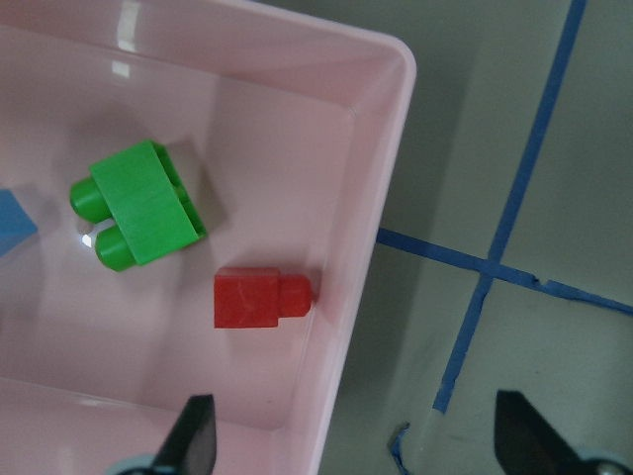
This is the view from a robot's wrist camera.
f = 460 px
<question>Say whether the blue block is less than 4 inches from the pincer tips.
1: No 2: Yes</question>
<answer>1</answer>
